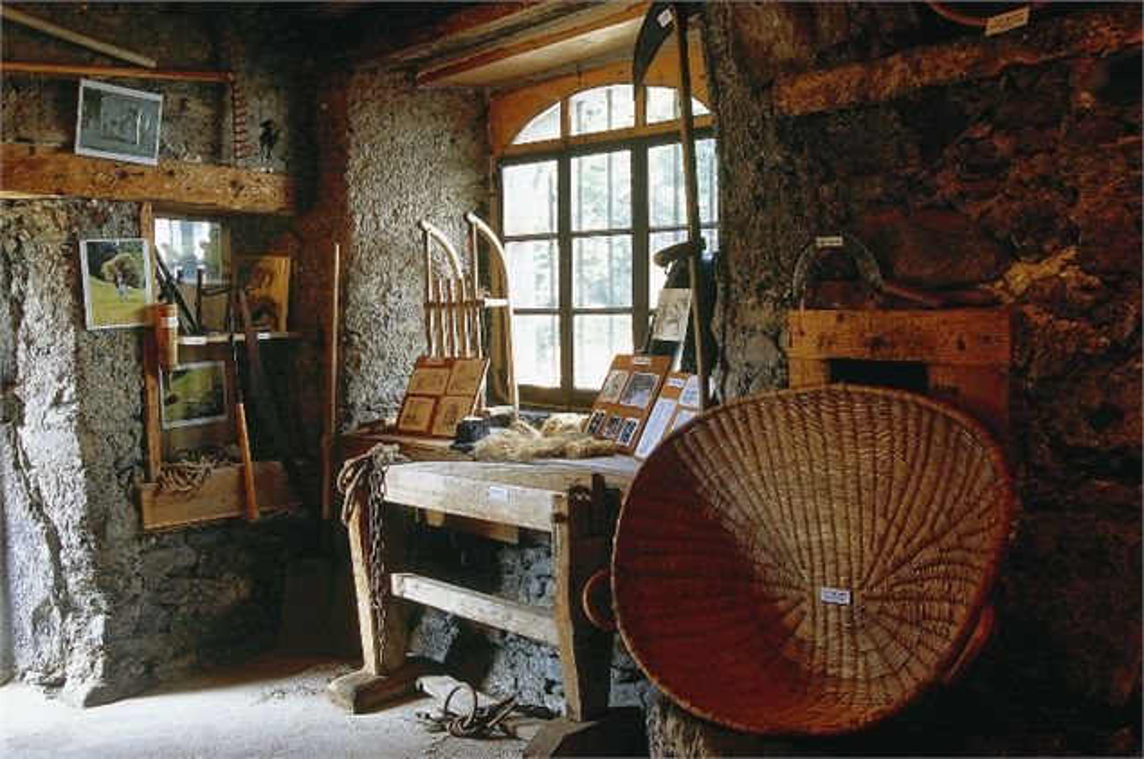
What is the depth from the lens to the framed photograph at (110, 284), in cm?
364.1
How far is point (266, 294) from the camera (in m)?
4.176
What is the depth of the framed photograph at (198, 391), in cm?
402.3
